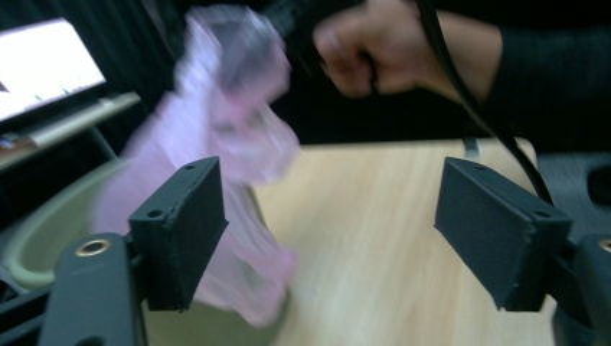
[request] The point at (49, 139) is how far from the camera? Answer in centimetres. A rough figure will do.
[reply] It's about 139 cm away.
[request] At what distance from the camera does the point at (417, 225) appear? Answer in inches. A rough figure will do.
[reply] 16 in or so.
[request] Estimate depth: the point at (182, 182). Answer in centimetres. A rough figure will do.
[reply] The point at (182, 182) sits about 8 cm away.
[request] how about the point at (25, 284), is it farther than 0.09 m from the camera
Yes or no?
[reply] Yes
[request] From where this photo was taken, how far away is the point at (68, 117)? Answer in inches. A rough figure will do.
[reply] It's roughly 65 in from the lens.
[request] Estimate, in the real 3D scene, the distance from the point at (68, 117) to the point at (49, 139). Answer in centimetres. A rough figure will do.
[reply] Best guess: 31 cm.
